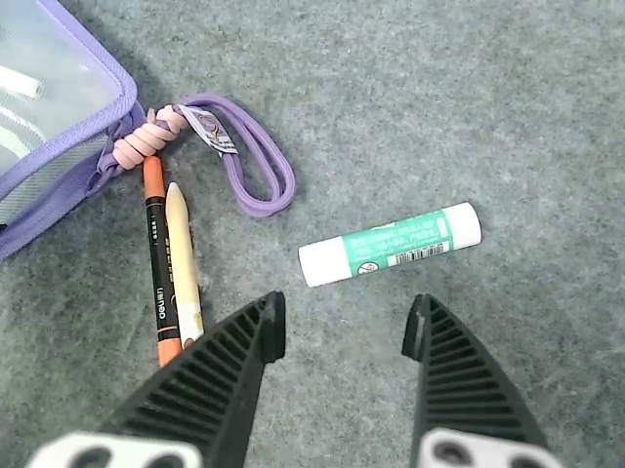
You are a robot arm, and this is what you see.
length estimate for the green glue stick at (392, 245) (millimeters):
84
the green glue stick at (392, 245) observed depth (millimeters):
200
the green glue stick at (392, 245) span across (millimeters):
19
